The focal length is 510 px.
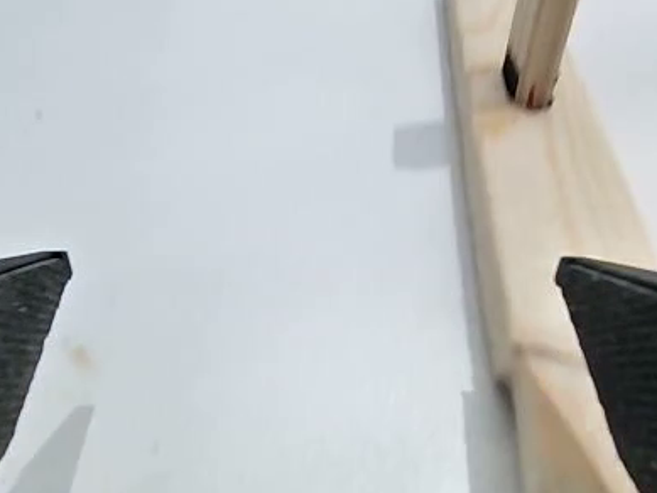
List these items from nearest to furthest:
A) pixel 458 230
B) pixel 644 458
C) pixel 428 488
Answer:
pixel 644 458 < pixel 428 488 < pixel 458 230

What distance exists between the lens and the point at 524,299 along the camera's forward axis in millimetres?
130

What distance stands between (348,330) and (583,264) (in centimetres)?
7.0

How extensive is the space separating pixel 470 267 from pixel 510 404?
44 millimetres

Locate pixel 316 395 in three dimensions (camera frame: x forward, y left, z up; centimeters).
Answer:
(13.3, 0.3, -3.9)

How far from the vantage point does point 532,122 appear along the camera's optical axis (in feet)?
0.577

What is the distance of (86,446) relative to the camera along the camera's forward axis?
0.129 m

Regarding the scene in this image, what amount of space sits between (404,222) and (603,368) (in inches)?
3.76

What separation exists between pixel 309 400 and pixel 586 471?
0.210 ft

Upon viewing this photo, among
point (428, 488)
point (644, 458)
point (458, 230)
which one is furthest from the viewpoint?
point (458, 230)

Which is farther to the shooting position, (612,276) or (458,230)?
(458,230)

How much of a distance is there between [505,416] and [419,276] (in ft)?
0.156

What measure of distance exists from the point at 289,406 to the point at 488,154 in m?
0.100

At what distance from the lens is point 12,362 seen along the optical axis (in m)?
0.079

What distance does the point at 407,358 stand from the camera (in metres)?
0.139

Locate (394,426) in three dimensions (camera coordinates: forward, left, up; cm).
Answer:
(12.7, -1.6, -4.5)

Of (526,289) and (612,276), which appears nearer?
(612,276)

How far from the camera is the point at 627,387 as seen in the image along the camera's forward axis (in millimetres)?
77

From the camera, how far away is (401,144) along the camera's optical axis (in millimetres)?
200

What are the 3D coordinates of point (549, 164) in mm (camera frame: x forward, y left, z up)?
(162, -69, 26)

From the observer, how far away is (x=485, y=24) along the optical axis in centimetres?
21.6

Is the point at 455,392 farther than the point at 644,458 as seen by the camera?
Yes

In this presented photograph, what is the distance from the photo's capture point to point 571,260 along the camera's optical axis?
0.309 feet
